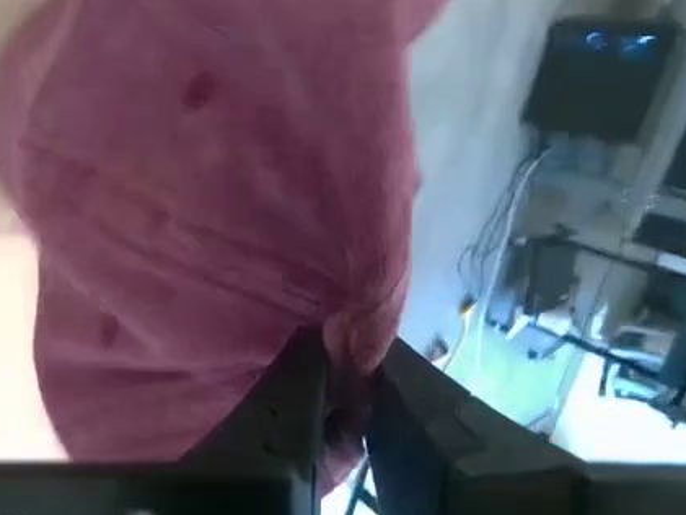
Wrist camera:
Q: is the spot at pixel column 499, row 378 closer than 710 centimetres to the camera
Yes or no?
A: Yes.
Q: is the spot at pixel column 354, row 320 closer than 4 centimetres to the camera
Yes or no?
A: No.
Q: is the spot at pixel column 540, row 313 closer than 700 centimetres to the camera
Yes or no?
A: Yes.
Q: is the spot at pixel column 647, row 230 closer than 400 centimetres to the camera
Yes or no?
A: Yes.
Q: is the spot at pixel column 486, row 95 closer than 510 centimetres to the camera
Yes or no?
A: Yes.
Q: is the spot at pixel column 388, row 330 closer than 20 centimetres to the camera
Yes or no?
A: Yes.
